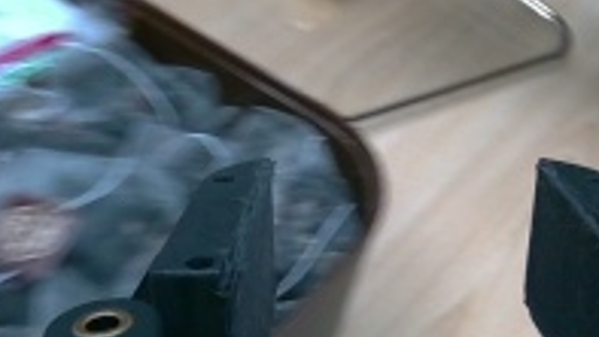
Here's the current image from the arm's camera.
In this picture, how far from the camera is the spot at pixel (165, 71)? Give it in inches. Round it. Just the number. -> 10
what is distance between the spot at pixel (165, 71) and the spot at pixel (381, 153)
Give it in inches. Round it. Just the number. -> 4
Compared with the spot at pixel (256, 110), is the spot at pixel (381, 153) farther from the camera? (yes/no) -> yes
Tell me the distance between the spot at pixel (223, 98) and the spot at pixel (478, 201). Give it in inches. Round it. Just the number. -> 5
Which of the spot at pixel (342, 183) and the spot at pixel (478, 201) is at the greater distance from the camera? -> spot at pixel (478, 201)
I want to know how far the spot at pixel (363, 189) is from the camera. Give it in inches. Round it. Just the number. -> 8
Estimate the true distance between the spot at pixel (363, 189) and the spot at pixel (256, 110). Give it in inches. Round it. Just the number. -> 2
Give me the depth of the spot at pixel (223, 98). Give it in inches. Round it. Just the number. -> 10
